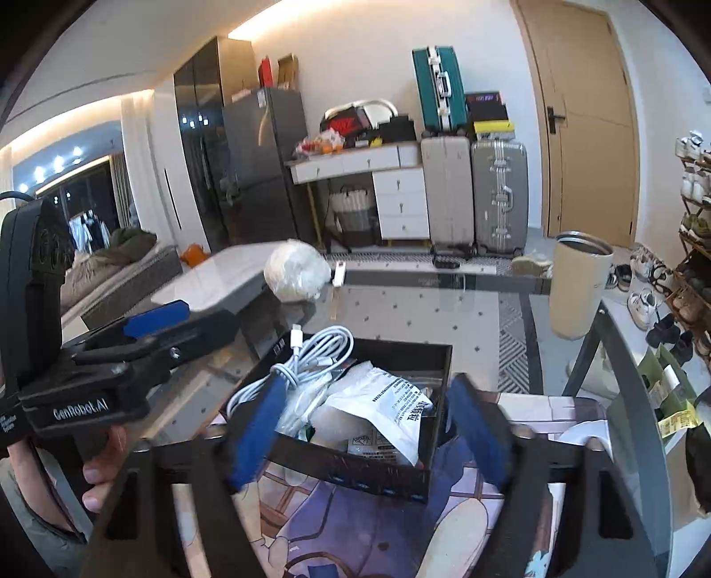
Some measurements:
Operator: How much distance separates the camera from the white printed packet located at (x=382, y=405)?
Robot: 0.5 feet
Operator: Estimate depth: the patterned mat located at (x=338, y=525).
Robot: 0.5 feet
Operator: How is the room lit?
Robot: Indoor lighting, with warm strips near the ceiling
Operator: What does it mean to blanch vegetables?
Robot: Boil them briefly, then cool in ice water
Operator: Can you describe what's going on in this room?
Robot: A hand-held gripper is held over a glass table in a lived-in home, with an open black box of cables and packets in front of it. Behind the table are a white desk, stacked suitcases, a dark fridge and a wooden door. Shoes fill a rack and part of the floor on the right.
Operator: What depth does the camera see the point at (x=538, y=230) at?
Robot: 5.8 feet
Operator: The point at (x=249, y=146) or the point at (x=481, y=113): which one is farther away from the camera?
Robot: the point at (x=249, y=146)
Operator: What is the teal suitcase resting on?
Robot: The teal suitcase is resting on top of a large grey suitcase.
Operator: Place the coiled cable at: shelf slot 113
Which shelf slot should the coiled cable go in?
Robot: The coiled cable should go in shelf slot 113.
